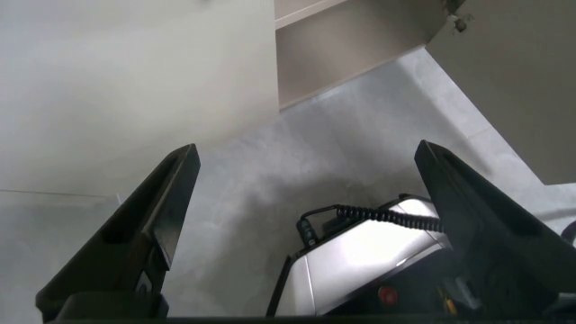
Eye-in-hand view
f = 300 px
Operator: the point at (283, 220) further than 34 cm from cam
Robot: Yes.
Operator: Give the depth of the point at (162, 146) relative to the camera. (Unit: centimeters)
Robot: 50.3 cm.
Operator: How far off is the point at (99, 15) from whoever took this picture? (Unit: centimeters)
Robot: 21.5 cm.
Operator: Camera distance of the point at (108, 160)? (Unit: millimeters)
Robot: 460 mm.
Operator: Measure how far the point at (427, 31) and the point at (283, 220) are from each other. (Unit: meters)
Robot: 0.548 m.
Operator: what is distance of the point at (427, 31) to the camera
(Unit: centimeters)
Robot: 64.5 cm.
